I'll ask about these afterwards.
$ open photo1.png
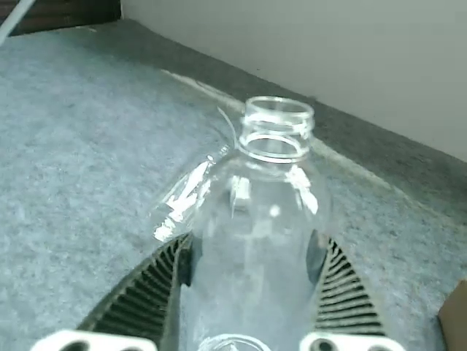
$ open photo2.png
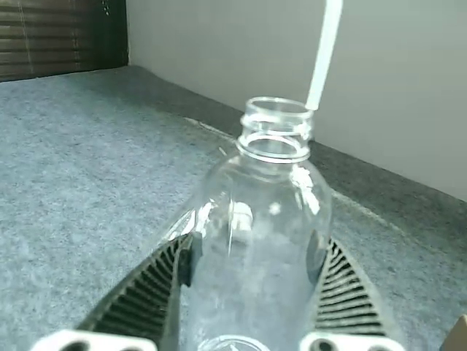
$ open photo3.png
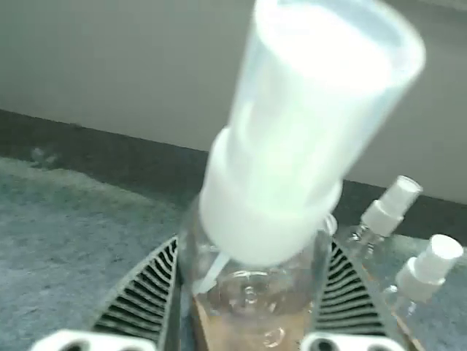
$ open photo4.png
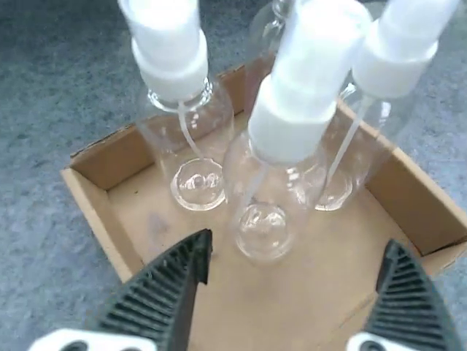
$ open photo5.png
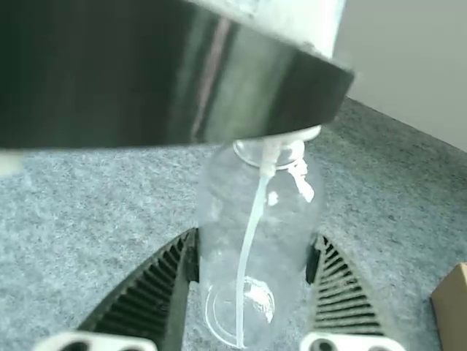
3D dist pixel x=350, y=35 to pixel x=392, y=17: 6 cm
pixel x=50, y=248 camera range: 22 cm
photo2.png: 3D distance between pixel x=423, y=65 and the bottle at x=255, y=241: 38 cm
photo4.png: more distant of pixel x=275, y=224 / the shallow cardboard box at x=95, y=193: the shallow cardboard box at x=95, y=193
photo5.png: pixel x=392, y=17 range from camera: 40 cm
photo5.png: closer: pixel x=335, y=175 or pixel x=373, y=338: pixel x=373, y=338
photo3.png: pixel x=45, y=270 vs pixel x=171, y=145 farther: pixel x=171, y=145
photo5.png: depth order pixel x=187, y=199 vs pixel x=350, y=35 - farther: pixel x=350, y=35
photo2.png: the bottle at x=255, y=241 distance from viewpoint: 10 cm
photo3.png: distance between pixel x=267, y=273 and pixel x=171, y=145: 40 cm
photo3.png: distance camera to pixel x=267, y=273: 10 cm
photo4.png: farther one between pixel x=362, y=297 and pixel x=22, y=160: pixel x=22, y=160
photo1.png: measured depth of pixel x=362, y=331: 8 cm
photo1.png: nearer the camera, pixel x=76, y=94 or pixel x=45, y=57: pixel x=76, y=94
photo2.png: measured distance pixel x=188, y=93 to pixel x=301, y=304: 56 cm
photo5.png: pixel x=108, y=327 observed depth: 8 cm
